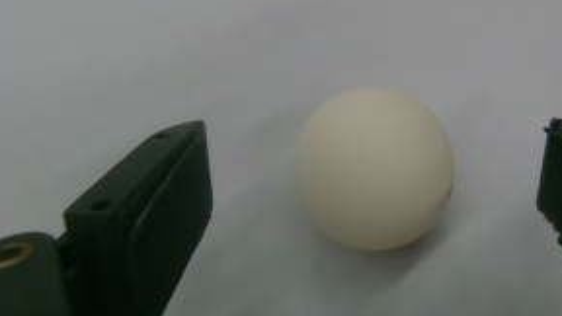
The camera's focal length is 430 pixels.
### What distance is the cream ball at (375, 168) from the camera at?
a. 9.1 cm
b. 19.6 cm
a. 9.1 cm

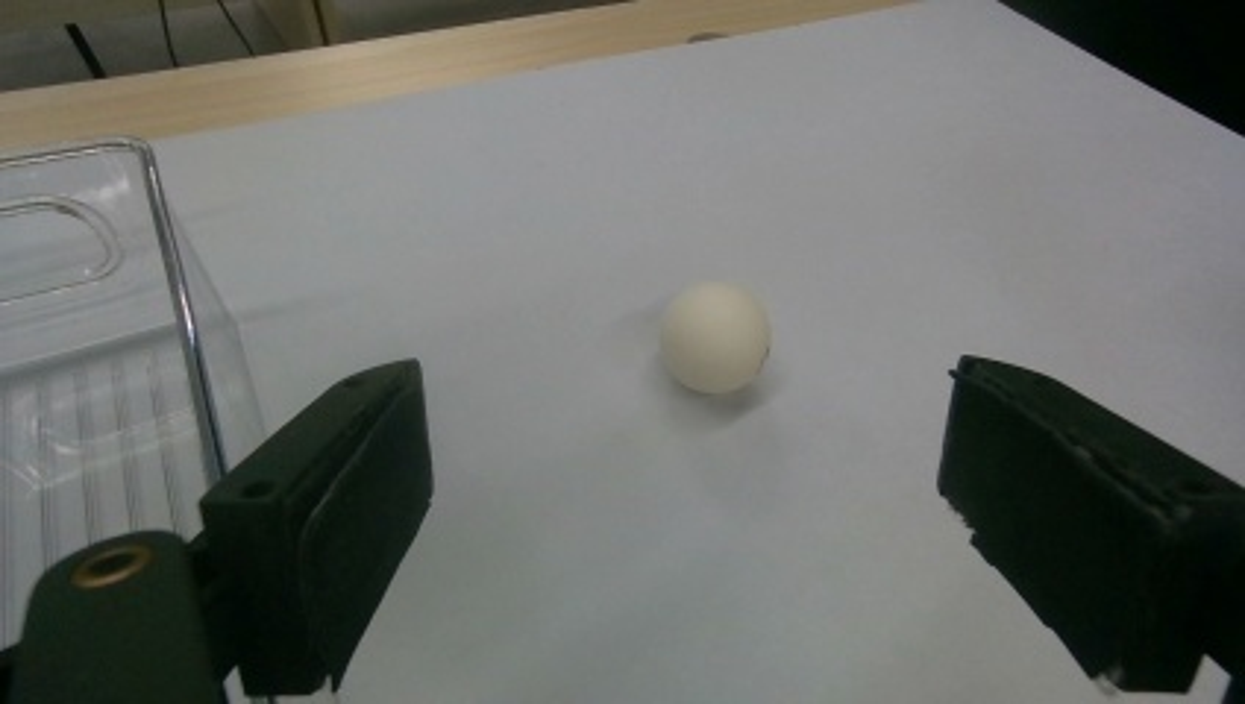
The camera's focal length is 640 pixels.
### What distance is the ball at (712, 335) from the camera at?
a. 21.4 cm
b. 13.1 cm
a. 21.4 cm

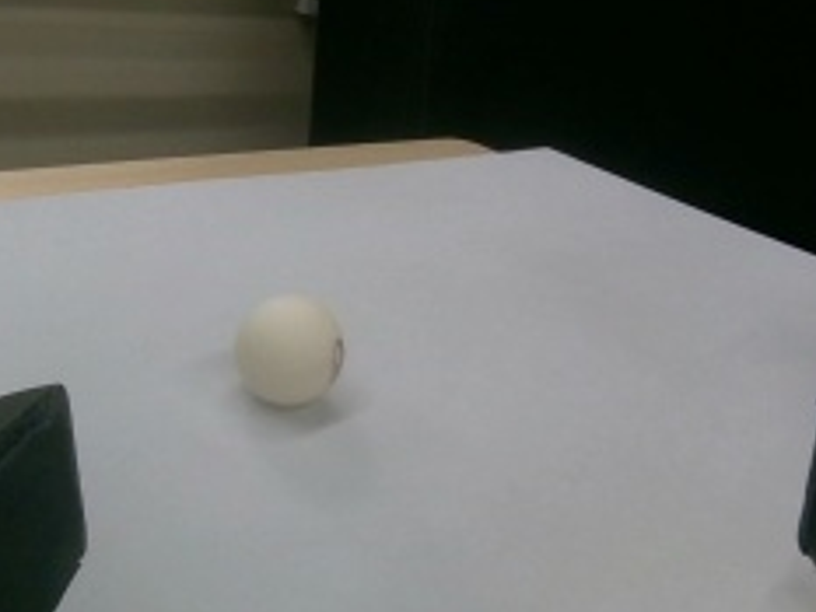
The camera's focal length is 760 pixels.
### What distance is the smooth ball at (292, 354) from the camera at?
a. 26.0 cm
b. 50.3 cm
a. 26.0 cm

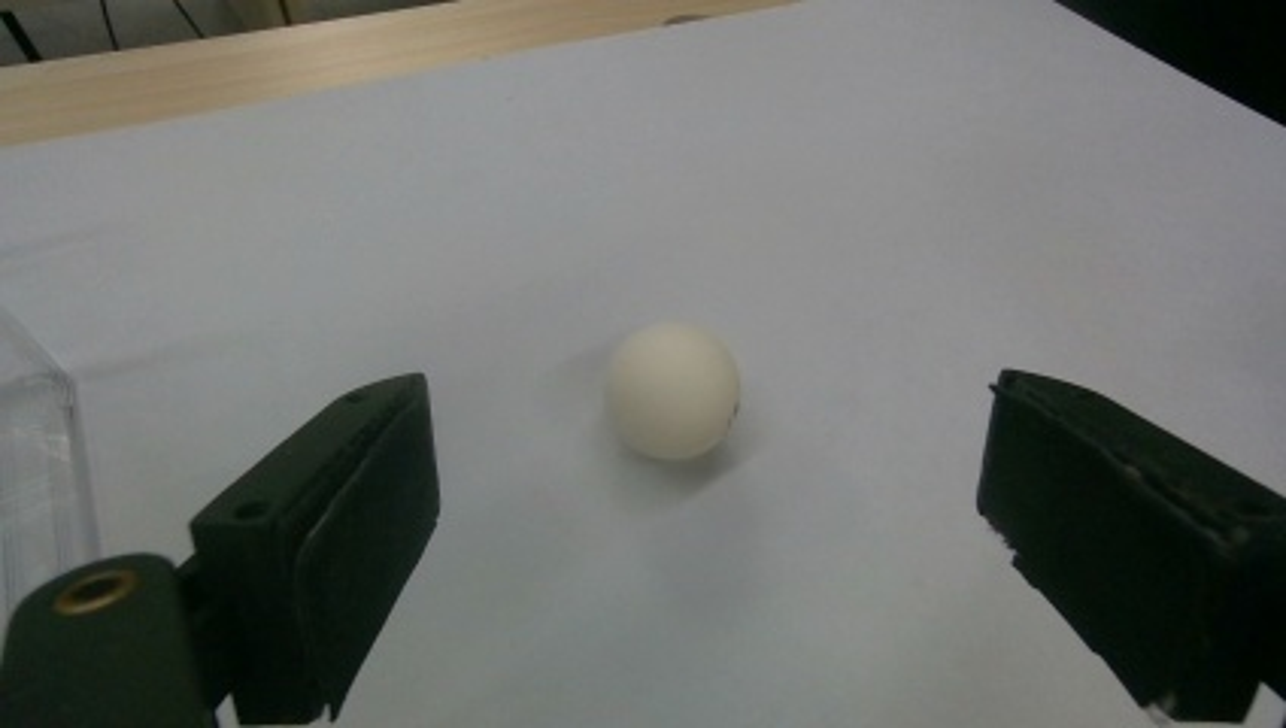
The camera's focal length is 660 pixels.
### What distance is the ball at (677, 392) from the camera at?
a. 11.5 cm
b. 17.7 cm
b. 17.7 cm

